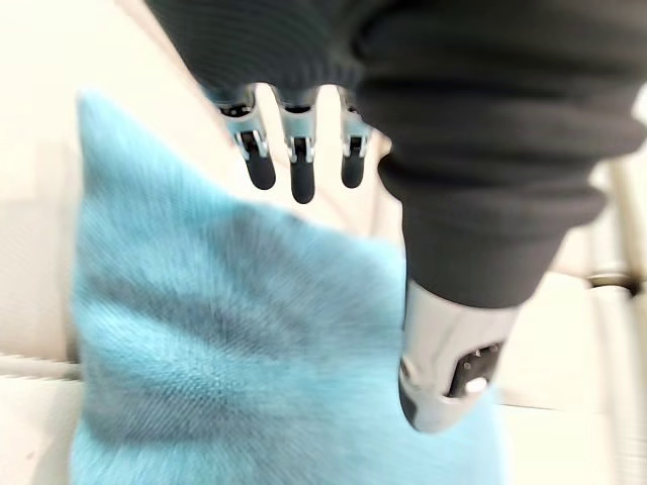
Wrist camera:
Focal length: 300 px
Along the camera's viewing axis, the point at (206, 37) is 66mm out.
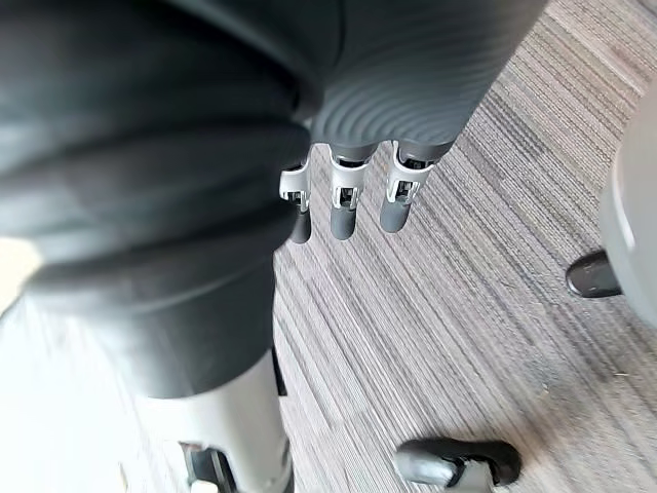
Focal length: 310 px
Along the camera's viewing axis, the point at (373, 251) is 628mm out.
